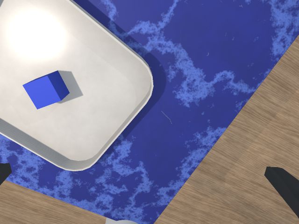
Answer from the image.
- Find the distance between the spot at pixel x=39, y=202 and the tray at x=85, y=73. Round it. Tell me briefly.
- Roughly 123 cm in a straight line.
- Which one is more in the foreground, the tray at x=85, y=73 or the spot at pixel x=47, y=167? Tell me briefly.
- I'd say the tray at x=85, y=73.
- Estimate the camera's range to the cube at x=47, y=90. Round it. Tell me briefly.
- The camera is 28 cm from the cube at x=47, y=90.
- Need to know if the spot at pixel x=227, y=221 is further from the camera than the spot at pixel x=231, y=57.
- yes
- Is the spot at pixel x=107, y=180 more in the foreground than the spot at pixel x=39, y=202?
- yes
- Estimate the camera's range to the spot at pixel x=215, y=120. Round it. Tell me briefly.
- It's 36 cm away.
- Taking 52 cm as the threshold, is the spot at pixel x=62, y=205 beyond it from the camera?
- yes
